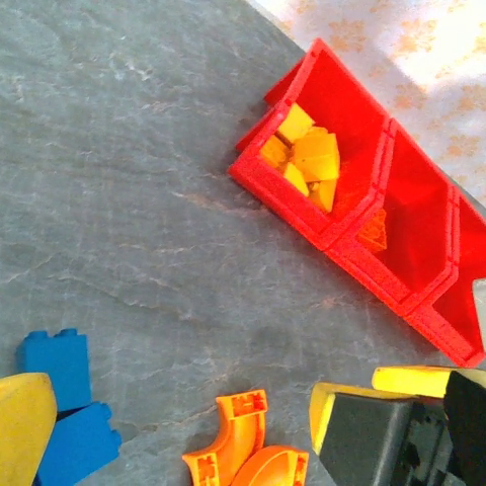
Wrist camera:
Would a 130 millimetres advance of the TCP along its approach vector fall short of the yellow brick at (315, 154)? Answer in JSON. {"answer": true}
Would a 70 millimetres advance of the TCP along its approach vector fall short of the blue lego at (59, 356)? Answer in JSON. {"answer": true}
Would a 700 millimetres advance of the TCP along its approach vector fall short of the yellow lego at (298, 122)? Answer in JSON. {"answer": false}
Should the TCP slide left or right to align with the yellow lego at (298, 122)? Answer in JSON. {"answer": "right"}
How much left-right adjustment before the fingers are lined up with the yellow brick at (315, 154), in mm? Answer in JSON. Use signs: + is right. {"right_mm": 65}
